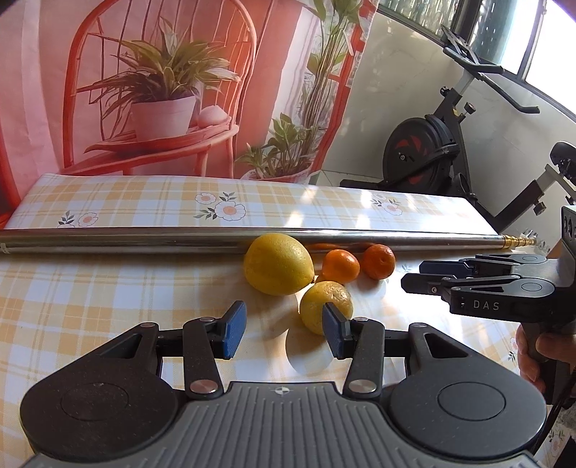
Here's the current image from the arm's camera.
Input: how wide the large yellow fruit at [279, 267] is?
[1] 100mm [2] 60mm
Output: 2
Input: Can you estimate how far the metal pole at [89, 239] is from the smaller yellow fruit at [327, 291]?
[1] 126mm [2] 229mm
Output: 2
